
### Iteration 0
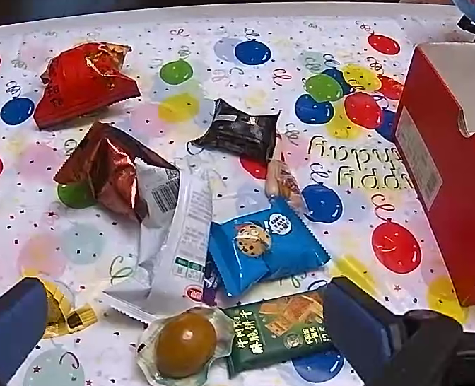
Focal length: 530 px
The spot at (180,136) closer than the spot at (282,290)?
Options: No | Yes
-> No
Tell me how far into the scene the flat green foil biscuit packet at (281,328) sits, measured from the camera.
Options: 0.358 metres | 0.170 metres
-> 0.358 metres
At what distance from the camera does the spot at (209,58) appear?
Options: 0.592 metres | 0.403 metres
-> 0.592 metres
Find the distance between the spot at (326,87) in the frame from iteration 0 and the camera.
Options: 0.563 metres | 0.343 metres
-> 0.563 metres
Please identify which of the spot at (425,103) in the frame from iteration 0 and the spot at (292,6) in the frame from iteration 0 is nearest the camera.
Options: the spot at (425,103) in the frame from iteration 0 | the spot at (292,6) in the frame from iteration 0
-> the spot at (425,103) in the frame from iteration 0

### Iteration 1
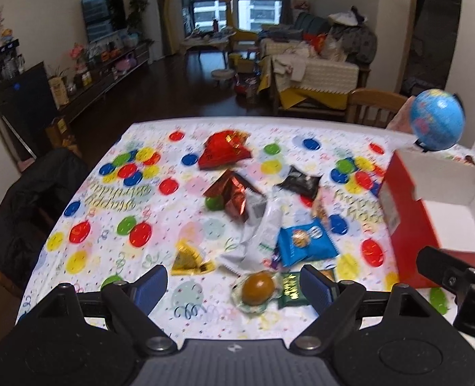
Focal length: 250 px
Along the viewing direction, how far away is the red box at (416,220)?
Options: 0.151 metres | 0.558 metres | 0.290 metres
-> 0.290 metres

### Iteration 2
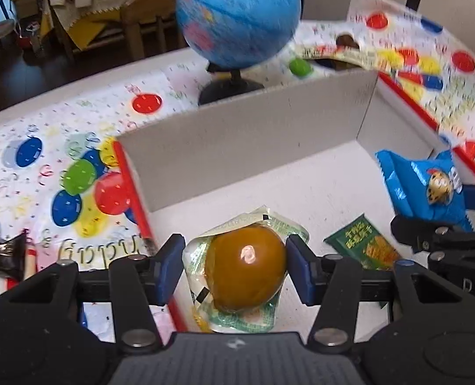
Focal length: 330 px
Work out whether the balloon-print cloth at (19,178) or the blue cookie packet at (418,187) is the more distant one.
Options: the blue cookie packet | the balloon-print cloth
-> the balloon-print cloth
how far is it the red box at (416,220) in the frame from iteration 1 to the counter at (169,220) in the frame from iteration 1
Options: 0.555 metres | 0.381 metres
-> 0.381 metres
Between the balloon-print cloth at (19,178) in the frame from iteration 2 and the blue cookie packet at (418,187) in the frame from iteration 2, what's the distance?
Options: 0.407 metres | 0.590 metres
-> 0.407 metres
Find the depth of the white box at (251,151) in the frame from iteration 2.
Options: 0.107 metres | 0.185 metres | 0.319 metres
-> 0.319 metres
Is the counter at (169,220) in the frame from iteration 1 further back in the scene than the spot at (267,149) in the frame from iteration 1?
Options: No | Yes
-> No
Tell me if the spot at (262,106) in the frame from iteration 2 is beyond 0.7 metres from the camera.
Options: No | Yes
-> No
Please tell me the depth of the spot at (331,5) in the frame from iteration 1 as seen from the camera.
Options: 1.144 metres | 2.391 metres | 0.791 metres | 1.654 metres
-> 2.391 metres
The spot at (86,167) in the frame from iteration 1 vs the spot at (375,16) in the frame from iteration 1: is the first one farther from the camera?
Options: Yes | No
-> No
